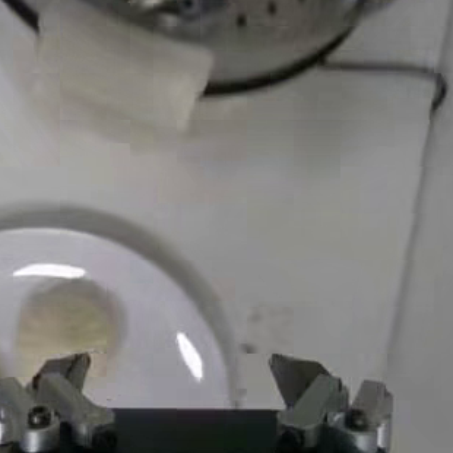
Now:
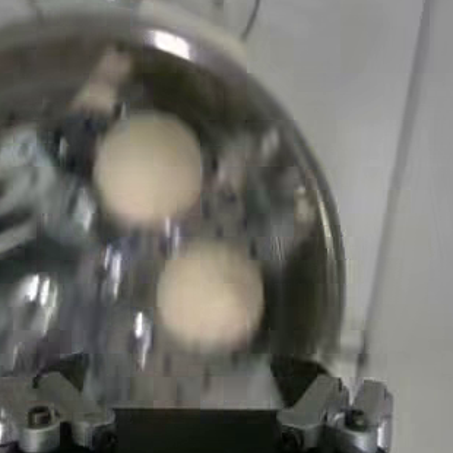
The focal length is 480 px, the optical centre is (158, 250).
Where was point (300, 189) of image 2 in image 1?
out of view
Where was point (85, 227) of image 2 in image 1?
out of view
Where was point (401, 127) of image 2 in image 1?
out of view
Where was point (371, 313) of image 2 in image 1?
[446, 60]
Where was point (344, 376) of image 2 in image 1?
[418, 124]
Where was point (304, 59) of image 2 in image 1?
out of view
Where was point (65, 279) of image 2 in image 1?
out of view
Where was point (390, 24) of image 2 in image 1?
out of view
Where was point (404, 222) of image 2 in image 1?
out of view
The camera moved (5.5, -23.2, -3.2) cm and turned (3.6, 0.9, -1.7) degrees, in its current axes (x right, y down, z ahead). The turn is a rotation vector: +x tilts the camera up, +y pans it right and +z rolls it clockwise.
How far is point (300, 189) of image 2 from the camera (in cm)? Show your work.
Match in image 1: out of view, so can't triangulate
Depth ≈ 31.1 cm
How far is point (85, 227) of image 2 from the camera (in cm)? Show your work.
Match in image 1: out of view, so can't triangulate
Depth ≈ 34.1 cm
